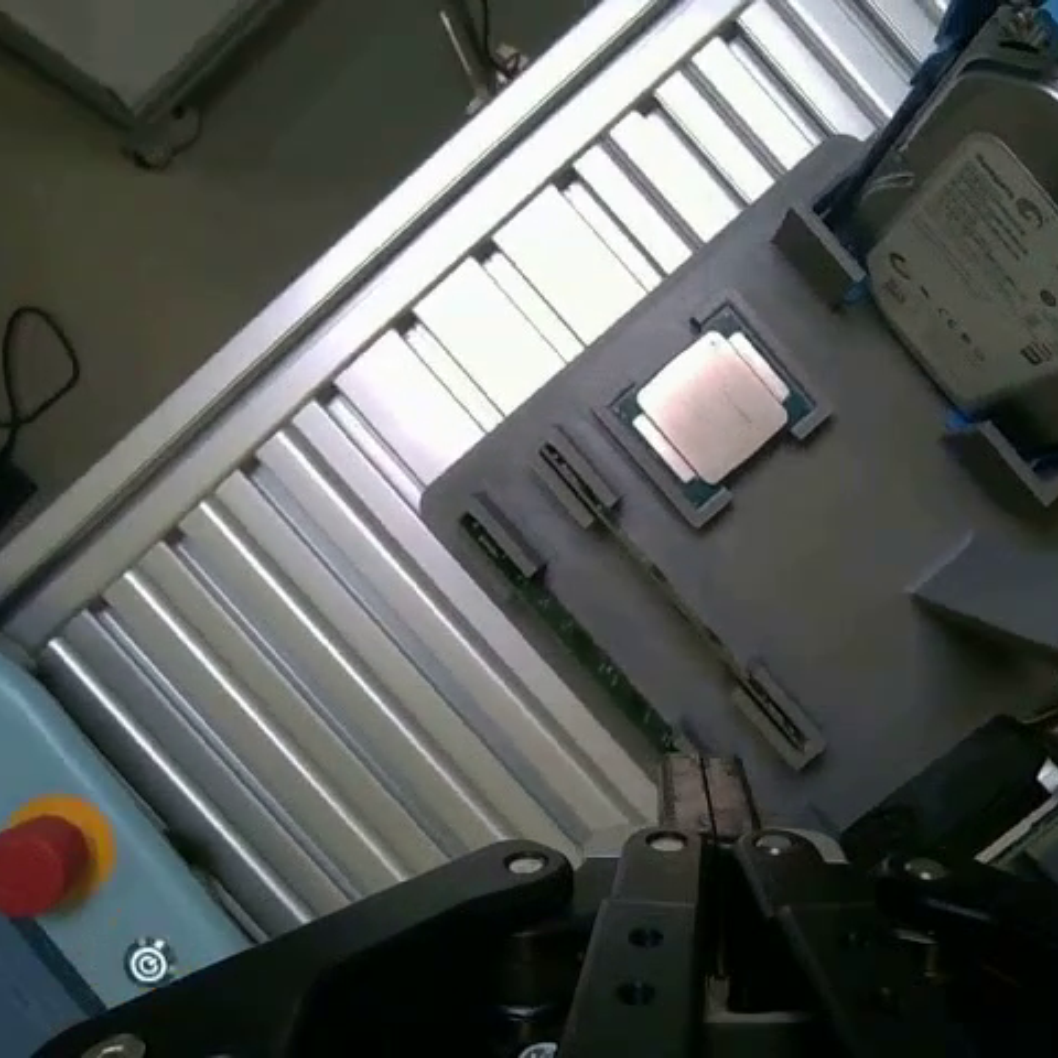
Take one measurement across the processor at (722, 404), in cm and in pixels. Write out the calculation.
Actual span ≈ 5.8 cm
Edges: (648, 468), (775, 359)
Apparent span = √((775 − 648)² + (468 − 359)²) = 167 px
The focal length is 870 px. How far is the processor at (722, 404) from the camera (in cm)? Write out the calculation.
Depth = focal length × actual span / apparent span = 870 × 5.8 / 167 = 30.2 cm
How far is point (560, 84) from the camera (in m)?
0.315
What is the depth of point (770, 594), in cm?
31.5
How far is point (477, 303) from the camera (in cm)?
32.1
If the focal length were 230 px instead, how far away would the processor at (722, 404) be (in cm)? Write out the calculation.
Depth = focal length × actual span / apparent span = 230 × 5.8 / 167 = 8.0 cm
